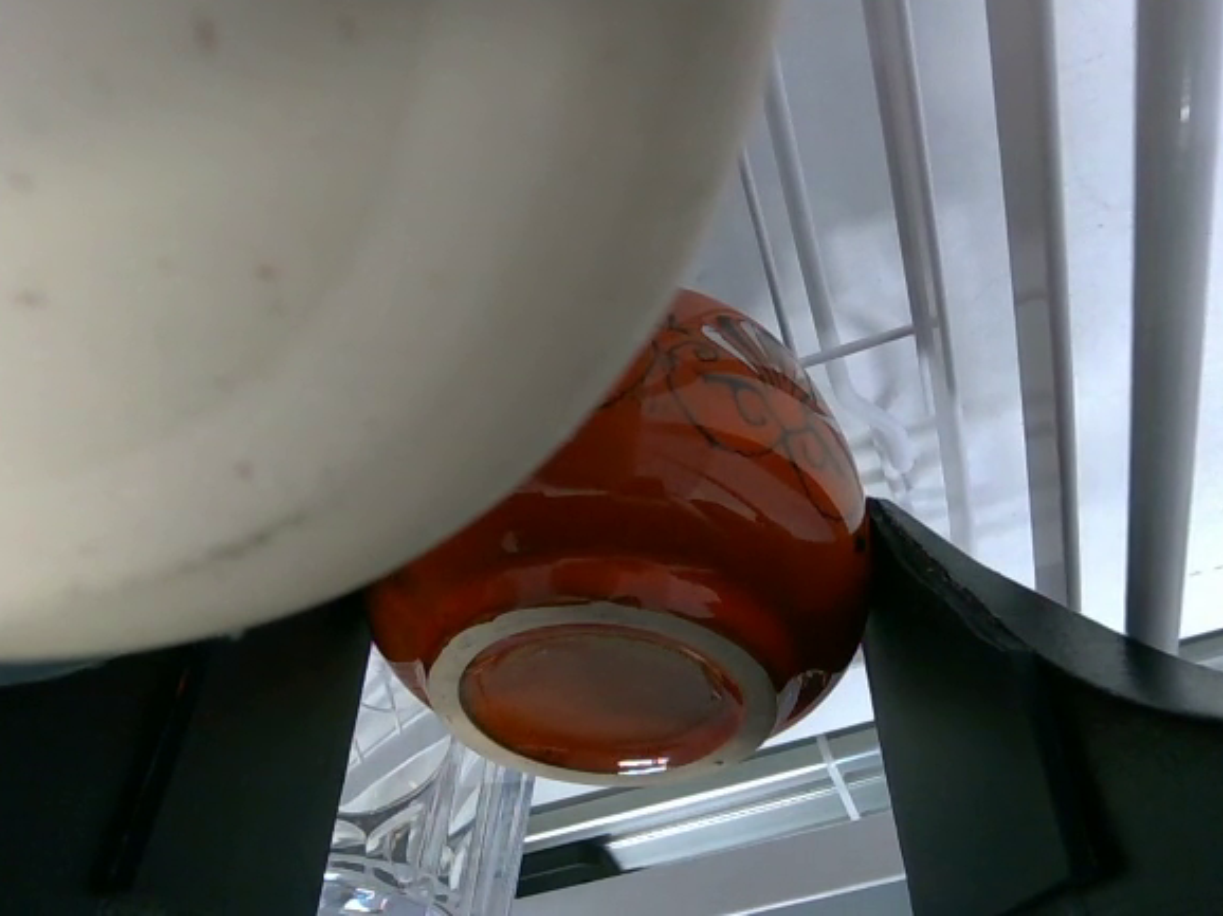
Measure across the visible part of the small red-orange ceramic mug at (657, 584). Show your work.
Actual span ≈ 7.5 cm
Edge pixels: (483, 751), (831, 418)
Span in pixels = √((831 − 483)² + (751 − 418)²) = 482 px
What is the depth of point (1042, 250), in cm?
21.5
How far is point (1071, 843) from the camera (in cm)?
7.0
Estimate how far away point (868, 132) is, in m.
0.196
